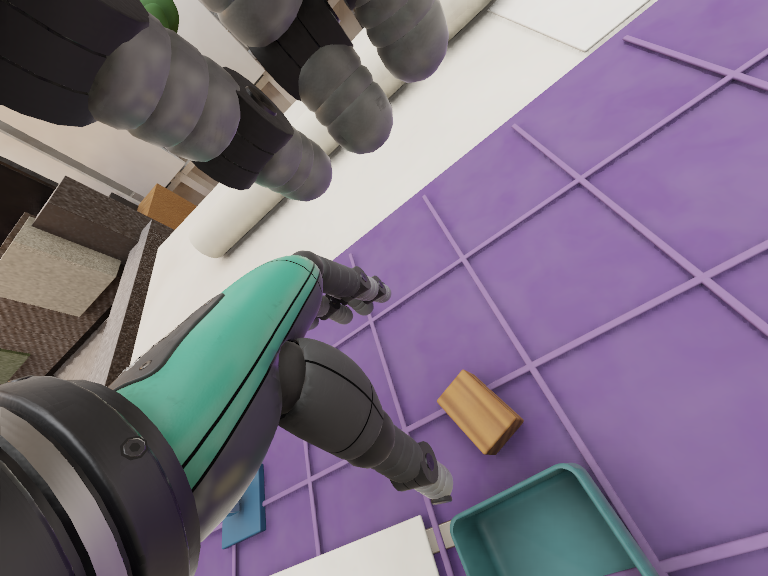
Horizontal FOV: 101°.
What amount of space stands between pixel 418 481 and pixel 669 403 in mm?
209

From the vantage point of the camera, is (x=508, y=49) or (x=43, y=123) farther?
(x=43, y=123)

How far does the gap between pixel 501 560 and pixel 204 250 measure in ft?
2.560

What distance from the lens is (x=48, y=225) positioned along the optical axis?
1.414 m

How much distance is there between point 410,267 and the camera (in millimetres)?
415

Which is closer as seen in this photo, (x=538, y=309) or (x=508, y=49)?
(x=538, y=309)

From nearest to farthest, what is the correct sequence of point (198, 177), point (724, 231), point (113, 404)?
point (113, 404), point (724, 231), point (198, 177)

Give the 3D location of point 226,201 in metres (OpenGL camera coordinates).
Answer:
(-0.349, 0.191, -0.704)

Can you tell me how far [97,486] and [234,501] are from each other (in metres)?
0.032

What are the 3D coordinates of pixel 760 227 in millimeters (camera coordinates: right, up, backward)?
(276, 44, -234)

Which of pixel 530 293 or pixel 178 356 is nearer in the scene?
pixel 178 356

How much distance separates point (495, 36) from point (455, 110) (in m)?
0.148

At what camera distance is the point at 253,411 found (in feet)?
0.253

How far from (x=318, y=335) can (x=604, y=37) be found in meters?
0.535

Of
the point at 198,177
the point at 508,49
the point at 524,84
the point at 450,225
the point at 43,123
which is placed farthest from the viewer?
the point at 198,177

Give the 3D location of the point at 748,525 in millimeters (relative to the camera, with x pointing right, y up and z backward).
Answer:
(213, -139, -186)

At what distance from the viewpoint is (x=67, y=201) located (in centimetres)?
141.5

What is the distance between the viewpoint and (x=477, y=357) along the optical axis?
0.317 meters

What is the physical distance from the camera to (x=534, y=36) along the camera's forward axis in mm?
469

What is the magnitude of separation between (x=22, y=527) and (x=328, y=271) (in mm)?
116

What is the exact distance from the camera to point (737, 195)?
24.9 cm

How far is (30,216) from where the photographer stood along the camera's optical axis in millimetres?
1435

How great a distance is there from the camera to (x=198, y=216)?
105.8 centimetres
